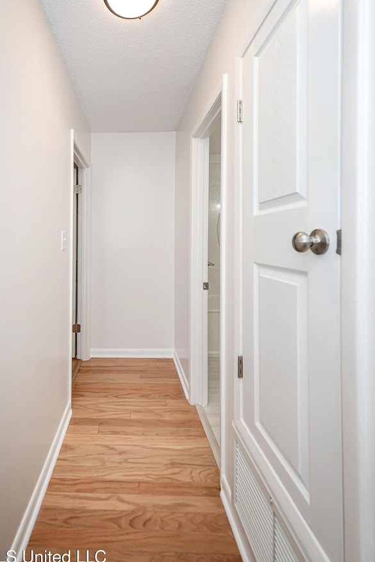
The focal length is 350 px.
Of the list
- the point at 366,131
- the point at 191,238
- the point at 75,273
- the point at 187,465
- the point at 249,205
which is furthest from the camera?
the point at 75,273

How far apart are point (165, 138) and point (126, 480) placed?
3.17 meters

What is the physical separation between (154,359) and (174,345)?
257 millimetres

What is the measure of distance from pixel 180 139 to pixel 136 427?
2.58 metres

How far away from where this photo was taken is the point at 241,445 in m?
1.34

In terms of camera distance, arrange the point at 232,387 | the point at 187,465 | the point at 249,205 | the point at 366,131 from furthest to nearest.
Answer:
the point at 187,465
the point at 232,387
the point at 249,205
the point at 366,131

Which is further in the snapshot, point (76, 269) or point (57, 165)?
point (76, 269)

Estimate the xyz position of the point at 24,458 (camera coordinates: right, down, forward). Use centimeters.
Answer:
(-66, 72, 140)

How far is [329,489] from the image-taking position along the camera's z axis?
0.76m

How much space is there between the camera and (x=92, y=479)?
69.3 inches

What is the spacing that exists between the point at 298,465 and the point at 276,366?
0.86ft

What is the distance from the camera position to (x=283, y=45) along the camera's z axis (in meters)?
0.98

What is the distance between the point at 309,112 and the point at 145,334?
3.20m

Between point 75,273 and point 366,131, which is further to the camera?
point 75,273

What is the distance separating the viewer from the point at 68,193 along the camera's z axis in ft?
7.81

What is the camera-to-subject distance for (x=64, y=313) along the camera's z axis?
228 cm

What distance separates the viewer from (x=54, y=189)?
200 centimetres

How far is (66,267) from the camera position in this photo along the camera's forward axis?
2358mm

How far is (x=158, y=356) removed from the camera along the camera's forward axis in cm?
379

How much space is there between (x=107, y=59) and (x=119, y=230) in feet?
5.79

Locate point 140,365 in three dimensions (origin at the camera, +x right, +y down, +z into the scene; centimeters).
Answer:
(-47, 86, 351)

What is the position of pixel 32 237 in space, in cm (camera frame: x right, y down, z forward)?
(-70, -19, 155)

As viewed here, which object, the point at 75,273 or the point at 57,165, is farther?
the point at 75,273
